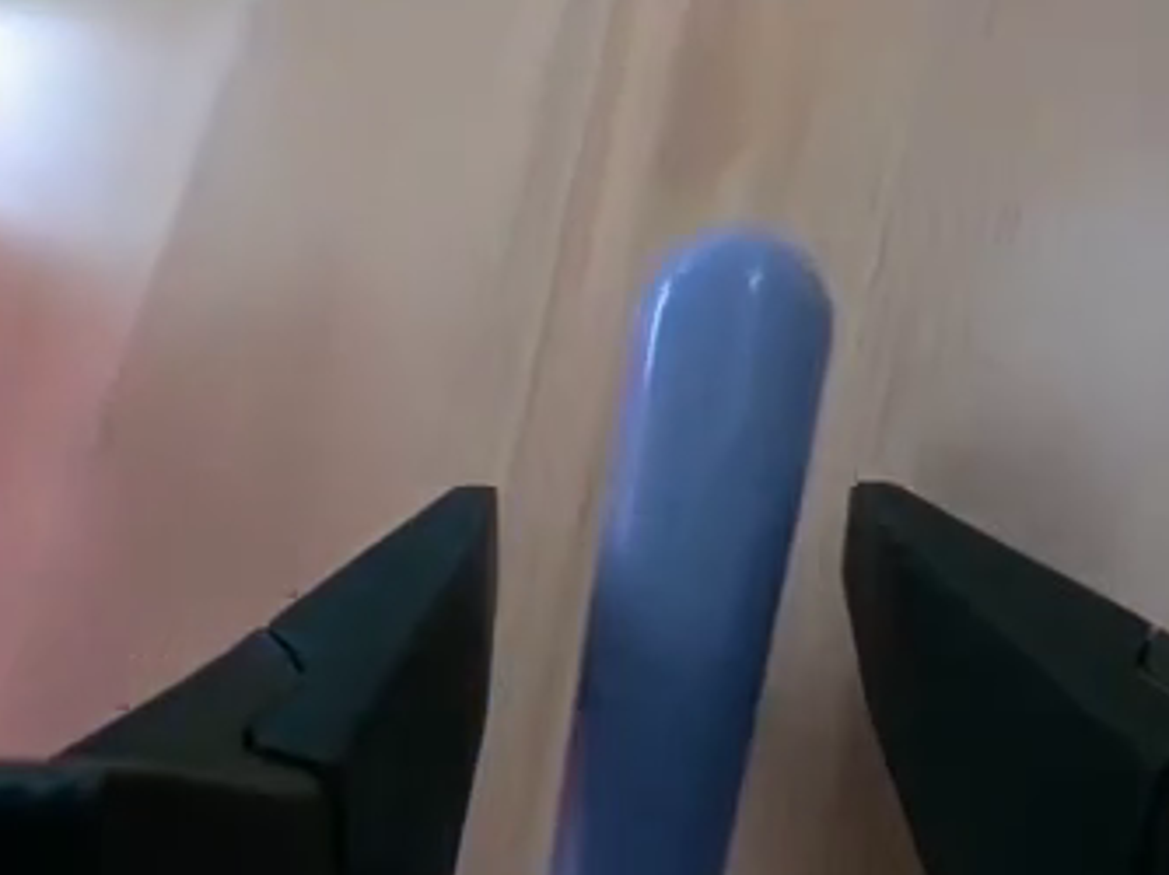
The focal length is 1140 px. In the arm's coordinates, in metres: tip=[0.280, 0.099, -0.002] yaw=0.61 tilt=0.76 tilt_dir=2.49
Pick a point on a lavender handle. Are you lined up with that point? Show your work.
Lavender handle: at (726, 313)
Where the gripper would land if lowered straight down: (689, 540)
Offset right in the image: about 0.009 m
Offset up in the image: about 0.016 m
Image right, in the arm's axes = (cos(yaw), sin(yaw)) = (cos(0.61), sin(0.61)) = (0.820, 0.573)
Image up, in the arm's axes = (-sin(yaw), cos(yaw)) = (-0.573, 0.820)
Move = offset right * image right + offset up * image up = 0.009 * (0.820, 0.573) + 0.016 * (-0.573, 0.820) = (-0.002, 0.018) m
New position = tip + move = (0.280, 0.099) + (-0.002, 0.018) = (0.278, 0.117) m
Length of the move = sqrt((-0.002)^2 + 0.018^2) = 0.018 m
Lined up (within 0.02 m)? 0.018 < 0.02, so yes
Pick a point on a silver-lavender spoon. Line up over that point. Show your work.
Silver-lavender spoon: at (691, 544)
Where the gripper would land if lowered straight down: (689, 540)
Offset right in the image: about 0.004 m
Offset up in the image: about -0.003 m
Image right, in the arm's axes = (cos(yaw), sin(yaw)) = (cos(0.61), sin(0.61)) = (0.820, 0.573)
Image up, in the arm's axes = (-sin(yaw), cos(yaw)) = (-0.573, 0.820)
Move = offset right * image right + offset up * image up = 0.004 * (0.820, 0.573) + (-0.003) * (-0.573, 0.820) = (0.005, 0.000) m
New position = tip + move = (0.280, 0.099) + (0.005, 0.000) = (0.285, 0.099) m
Length of the move = sqrt(0.005^2 + 0.000^2) = 0.005 m
Lined up already (within 0.02 m)? 0.005 < 0.02, so yes
